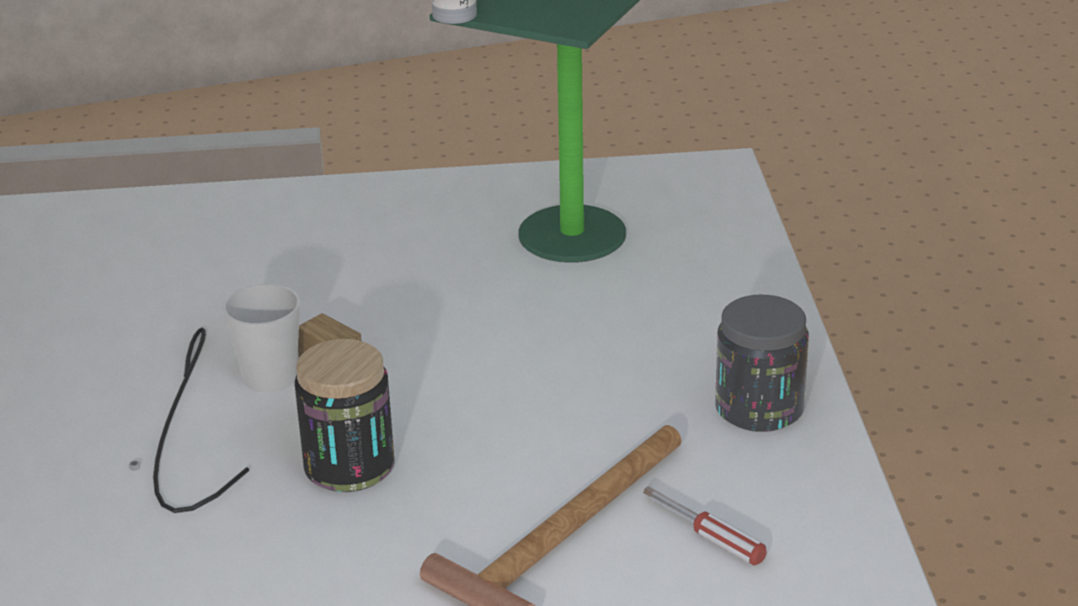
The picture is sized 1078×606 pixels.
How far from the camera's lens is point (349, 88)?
160.48 inches

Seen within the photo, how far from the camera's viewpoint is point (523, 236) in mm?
2154

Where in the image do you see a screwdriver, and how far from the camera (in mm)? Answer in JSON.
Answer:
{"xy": [715, 529], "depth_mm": 1686}

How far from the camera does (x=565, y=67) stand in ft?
6.701

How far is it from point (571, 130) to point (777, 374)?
0.426 meters

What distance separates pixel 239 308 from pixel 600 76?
7.481 feet

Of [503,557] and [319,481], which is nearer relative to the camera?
[503,557]

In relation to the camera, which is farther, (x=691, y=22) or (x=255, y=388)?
(x=691, y=22)

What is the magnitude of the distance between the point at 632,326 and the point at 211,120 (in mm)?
2146

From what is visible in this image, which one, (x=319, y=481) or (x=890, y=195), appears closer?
(x=319, y=481)

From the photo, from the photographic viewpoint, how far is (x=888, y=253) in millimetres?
3446

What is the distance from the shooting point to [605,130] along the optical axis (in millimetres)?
3886

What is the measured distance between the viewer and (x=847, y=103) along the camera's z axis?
3.962m

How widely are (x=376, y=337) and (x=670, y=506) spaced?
42.5 centimetres

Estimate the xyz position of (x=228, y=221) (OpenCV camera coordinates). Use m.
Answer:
(-0.361, -0.095, 2.213)

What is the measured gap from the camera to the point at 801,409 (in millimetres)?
1846

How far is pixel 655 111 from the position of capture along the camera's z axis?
12.966ft

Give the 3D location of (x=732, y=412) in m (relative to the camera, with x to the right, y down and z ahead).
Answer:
(0.187, 0.106, 1.836)
